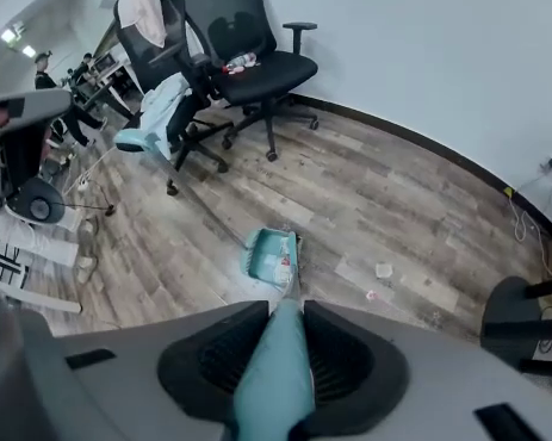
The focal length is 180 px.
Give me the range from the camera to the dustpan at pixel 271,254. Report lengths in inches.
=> 32.7
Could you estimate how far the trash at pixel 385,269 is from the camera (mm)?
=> 699
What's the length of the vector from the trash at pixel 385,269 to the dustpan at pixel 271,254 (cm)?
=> 52.7
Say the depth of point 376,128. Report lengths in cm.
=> 104.2
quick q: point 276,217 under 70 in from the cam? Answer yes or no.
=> yes
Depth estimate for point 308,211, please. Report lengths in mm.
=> 895
